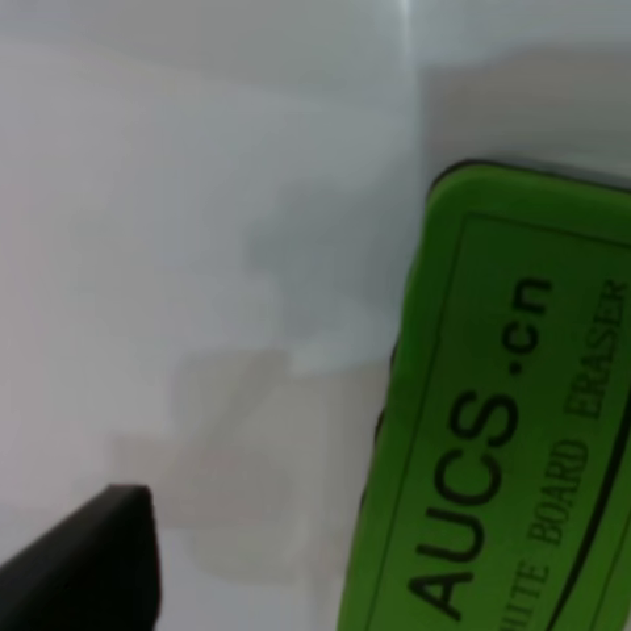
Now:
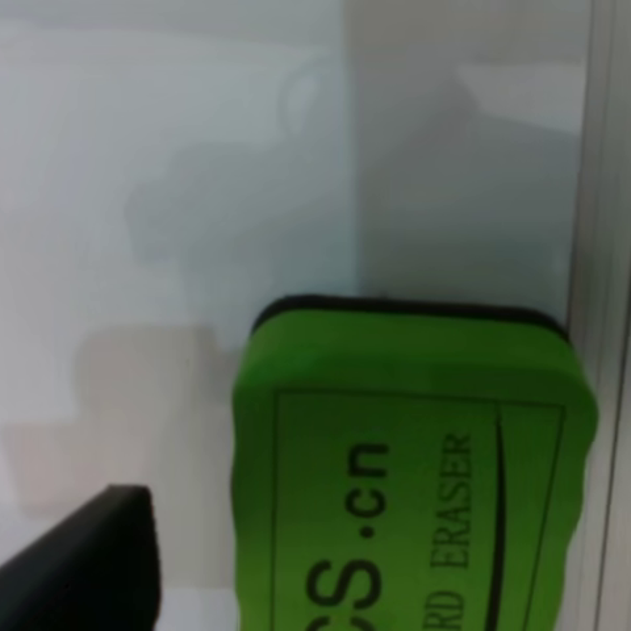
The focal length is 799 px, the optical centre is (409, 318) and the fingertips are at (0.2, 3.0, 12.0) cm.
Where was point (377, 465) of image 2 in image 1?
[538, 301]
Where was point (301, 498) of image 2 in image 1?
[464, 325]
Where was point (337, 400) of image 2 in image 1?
[516, 231]
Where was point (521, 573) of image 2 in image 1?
out of view
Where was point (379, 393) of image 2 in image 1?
[554, 231]
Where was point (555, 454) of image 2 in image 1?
out of view
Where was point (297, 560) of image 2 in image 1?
[447, 387]
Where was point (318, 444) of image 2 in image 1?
[491, 273]
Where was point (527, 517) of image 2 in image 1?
out of view
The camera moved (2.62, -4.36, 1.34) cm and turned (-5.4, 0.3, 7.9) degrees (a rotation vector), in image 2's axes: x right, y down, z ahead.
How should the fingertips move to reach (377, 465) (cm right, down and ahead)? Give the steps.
Same point in image 1: (538, 301)
Lens distortion: small
Corrected for the turn = (538, 301) rotated by (5.4, -0.3, -7.9) degrees = (526, 208)
Disparity in y = 208 - 465 = -257 px
Pixels from centre = 208 - 318 = -110 px
Depth = (focal length × move down - pixels from centre × move ahead) / disparity = (799 × (-4.36) - (-110) × 1.34) / (-257) = (-3483.64 - (-147.4)) / (-257) = -3336.24 / (-257) = 13.0 cm
Right of the camera = (x - centre x) × depth / focal length = (377 - 409) × 13.0 / 799 = -0.5 cm
Down from the camera = (y - centre y) × depth / focal length = (465 - 318) × 13.0 / 799 = 2.4 cm
From the fingertips = (right, down, depth) - fingertips = (-0.5, 2.4, 13.0) - (0.2, 3.0, 12.0) = (-0.7, -0.6, 1.0) cm
Would the fingertips close on that exact spot? maybe
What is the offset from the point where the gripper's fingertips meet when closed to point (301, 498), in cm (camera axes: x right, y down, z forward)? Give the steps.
Same point in image 1: (464, 325)
Lens distortion: small
Corrected for the turn = (464, 325) rotated by (5.4, -0.3, -7.9) degrees = (455, 242)
Disparity in y = 242 - 498 = -256 px
Pixels from centre = 242 - 318 = -76 px
Depth = (focal length × move down - pixels from centre × move ahead) / disparity = (799 × (-4.36) - (-76) × 1.34) / (-256) = (-3483.64 - (-101.84)) / (-256) = -3381.8 / (-256) = 13.2 cm
Right of the camera = (x - centre x) × depth / focal length = (301 - 409) × 13.2 / 799 = -1.8 cm
Down from the camera = (y - centre y) × depth / focal length = (498 - 318) × 13.2 / 799 = 3.0 cm
From the fingertips = (right, down, depth) - fingertips = (-1.8, 3.0, 13.2) - (0.2, 3.0, 12.0) = (-2.0, 0.0, 1.2) cm
Would the fingertips close on that exact spot? maybe
